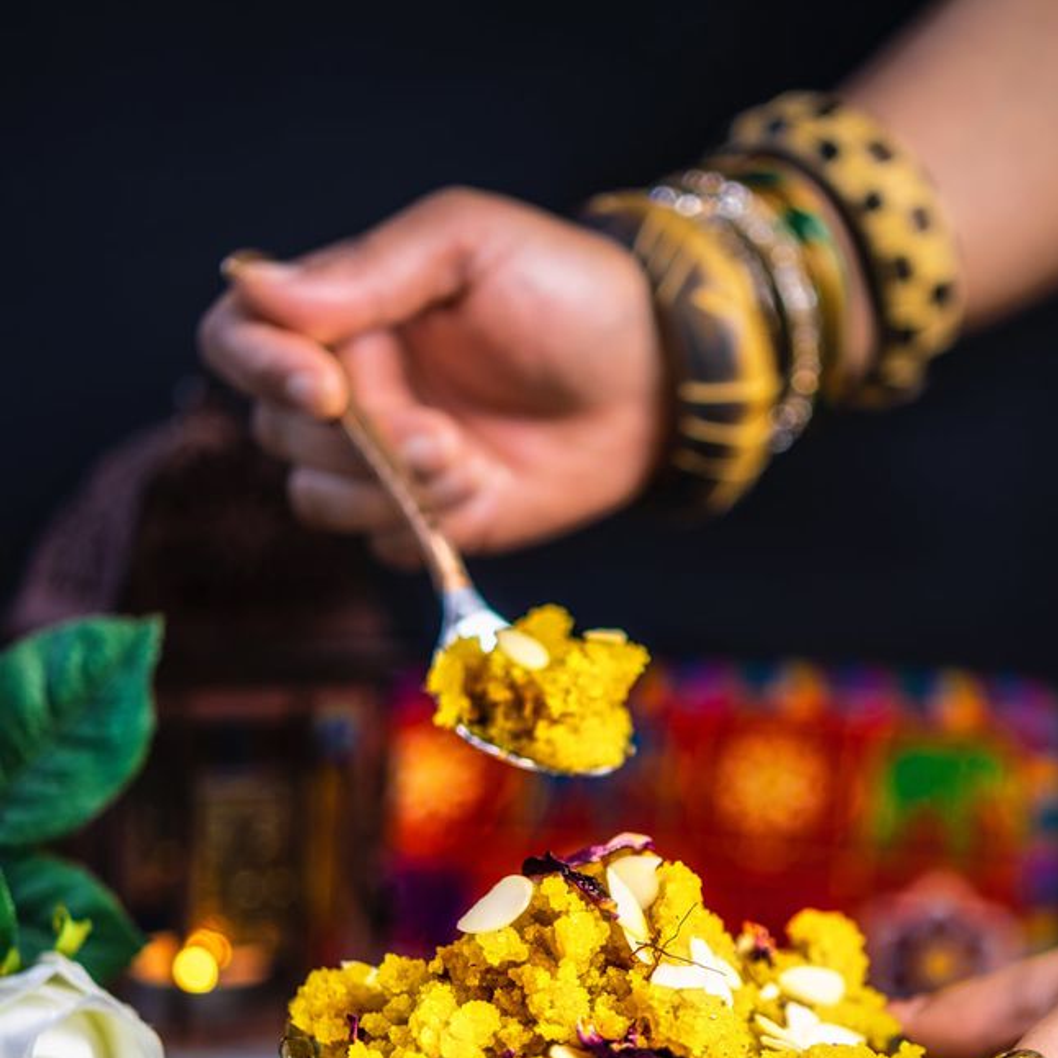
<question>The gold bangle with pattern seen at column 701, row 341 — real length?</question>
<answer>8.1 centimeters.</answer>
<question>Can you tell how far the gold bangle with pattern seen at column 701, row 341 is from the camera?</question>
<answer>72.9 centimeters.</answer>
